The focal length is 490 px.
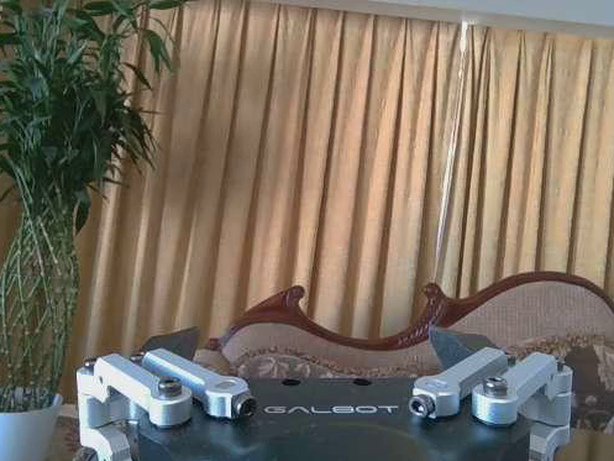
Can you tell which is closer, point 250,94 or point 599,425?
point 599,425

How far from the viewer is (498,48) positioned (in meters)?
2.640

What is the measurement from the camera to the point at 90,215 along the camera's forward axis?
2.515m

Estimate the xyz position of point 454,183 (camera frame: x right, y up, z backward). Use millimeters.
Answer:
(770, 247, -2576)

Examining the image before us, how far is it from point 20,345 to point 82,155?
31.53 inches

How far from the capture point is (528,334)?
1.924 m

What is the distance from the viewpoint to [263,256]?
2.570 m

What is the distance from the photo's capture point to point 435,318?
2028mm

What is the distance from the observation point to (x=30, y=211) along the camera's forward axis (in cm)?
180.3

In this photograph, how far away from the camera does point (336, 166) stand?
8.456ft

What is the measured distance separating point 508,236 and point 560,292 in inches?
25.73

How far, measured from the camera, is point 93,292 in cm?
252.5

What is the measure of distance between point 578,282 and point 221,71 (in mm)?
1989

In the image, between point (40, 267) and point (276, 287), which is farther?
point (276, 287)

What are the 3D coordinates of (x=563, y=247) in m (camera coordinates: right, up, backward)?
(1.354, -0.091, -2.601)

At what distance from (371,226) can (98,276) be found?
1.457 m

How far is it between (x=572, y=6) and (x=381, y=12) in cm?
89.8

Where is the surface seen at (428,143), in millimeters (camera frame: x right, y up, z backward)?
(635, 456, -2577)

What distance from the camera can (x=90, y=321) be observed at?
251.0cm

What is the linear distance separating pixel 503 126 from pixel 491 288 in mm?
1015

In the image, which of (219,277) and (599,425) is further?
(219,277)
